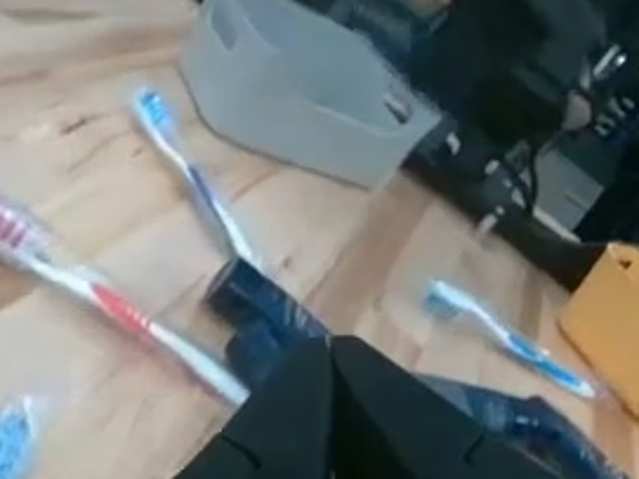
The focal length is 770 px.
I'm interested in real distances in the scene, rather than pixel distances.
Query: Could you work out the distance between pixel [45, 390] and pixel [121, 241]? Roughly is fine.
Result: about 12 centimetres
Query: What's farther from the viewpoint: pixel [121, 241] or pixel [630, 388]?
Result: pixel [630, 388]
Query: Quick one: pixel [248, 411] nearer the lens than pixel [196, 38]?
Result: yep
Query: Range to pixel [178, 156]? Roughly is fine.
Result: about 50 centimetres
